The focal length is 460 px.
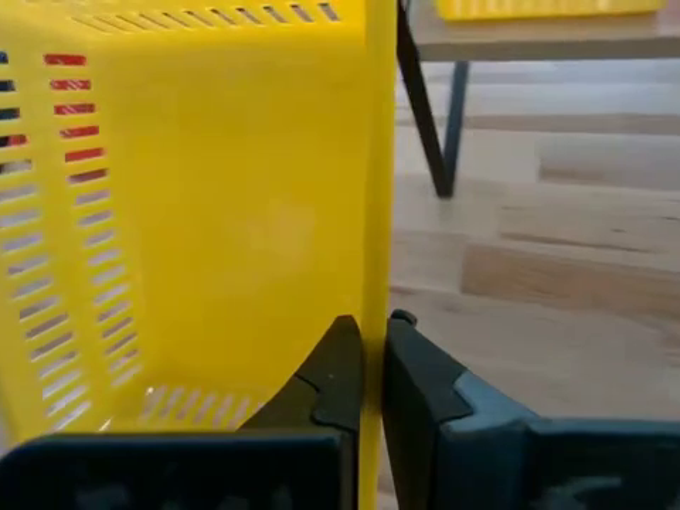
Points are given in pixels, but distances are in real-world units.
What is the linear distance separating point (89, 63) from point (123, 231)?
61 millimetres

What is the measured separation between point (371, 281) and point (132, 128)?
125 mm

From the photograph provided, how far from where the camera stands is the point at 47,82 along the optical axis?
143 millimetres

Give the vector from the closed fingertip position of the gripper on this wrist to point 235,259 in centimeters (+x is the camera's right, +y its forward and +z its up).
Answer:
(-4.7, 6.7, 1.7)

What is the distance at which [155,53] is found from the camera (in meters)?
0.16

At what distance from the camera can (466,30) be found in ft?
0.70

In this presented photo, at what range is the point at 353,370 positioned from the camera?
0.08m

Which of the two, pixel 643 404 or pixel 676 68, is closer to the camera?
pixel 643 404

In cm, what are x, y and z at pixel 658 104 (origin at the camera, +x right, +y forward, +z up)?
(23.3, 34.4, 11.1)

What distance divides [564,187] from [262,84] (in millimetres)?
256

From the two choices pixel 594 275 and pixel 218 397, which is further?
pixel 594 275

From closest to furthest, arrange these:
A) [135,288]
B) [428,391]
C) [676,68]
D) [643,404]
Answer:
[428,391]
[135,288]
[643,404]
[676,68]

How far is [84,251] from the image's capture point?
0.16m

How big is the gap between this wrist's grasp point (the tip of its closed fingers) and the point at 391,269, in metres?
0.24

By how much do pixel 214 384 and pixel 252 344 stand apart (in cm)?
2.5

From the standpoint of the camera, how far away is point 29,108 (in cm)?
13.8

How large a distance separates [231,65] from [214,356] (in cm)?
11.2

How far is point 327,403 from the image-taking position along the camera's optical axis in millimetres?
65

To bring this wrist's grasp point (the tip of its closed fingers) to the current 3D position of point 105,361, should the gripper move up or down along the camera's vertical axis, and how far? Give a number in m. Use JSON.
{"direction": "down", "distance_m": 0.021}

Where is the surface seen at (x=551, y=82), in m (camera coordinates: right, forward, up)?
(0.168, 0.370, 0.137)

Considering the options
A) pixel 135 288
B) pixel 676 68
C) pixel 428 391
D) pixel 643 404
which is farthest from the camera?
pixel 676 68

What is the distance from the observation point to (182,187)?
171 millimetres

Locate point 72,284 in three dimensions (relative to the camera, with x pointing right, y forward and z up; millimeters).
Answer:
(-94, 156, -10)

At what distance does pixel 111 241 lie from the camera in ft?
0.56

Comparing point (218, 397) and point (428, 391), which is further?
point (218, 397)

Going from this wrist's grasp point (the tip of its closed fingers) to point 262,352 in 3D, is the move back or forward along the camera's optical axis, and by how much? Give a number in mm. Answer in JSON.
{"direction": "forward", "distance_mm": 73}
